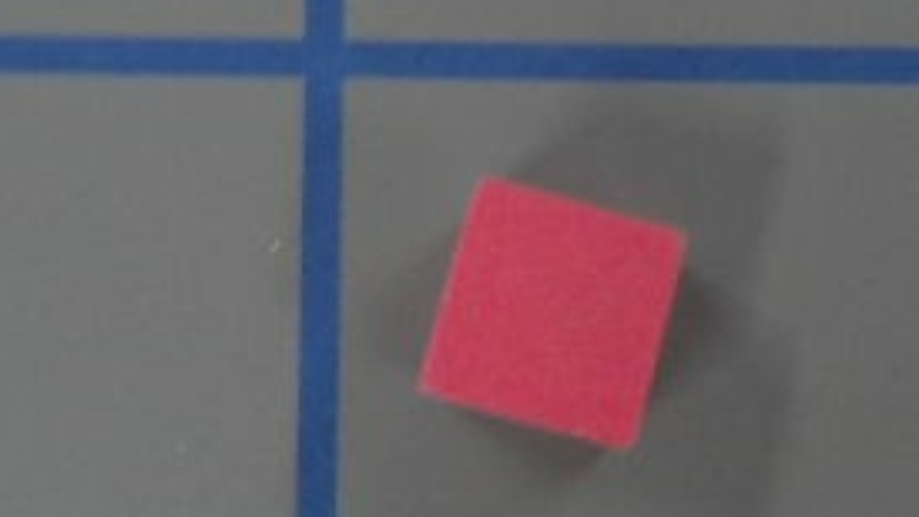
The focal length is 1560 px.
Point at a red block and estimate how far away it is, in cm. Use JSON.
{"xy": [548, 330], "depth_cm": 33.0}
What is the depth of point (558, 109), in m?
0.39
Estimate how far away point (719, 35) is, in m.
0.39
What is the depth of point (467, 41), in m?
0.39
